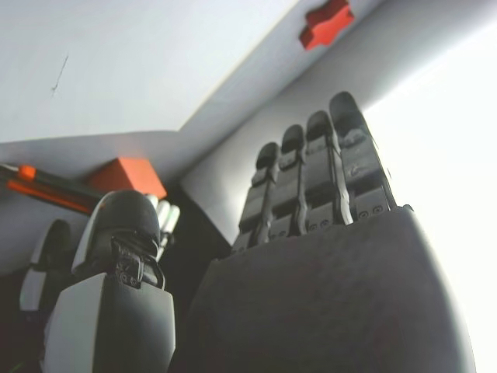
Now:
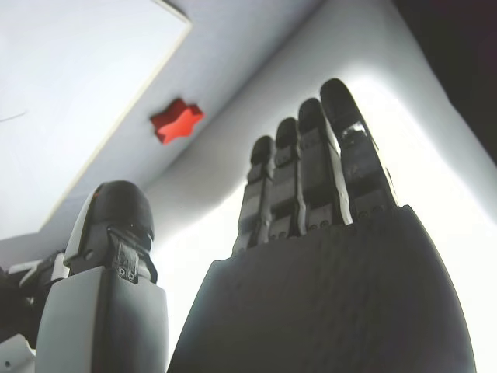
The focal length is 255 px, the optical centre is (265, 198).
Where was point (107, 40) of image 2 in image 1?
out of view
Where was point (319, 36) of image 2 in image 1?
out of view
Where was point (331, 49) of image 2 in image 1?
out of view
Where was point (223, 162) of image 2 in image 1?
[348, 84]
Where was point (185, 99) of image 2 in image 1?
out of view
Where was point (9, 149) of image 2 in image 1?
[209, 14]
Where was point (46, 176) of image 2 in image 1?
[213, 62]
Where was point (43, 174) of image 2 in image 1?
[212, 59]
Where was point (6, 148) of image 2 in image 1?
[208, 11]
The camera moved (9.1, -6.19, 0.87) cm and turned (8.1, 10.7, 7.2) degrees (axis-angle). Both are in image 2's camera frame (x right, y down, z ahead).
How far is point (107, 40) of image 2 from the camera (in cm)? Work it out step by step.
In image 1: out of view, so can't triangulate
Depth: about 15.6 cm
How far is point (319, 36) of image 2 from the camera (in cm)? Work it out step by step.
In image 1: out of view, so can't triangulate
Depth: about 30.3 cm
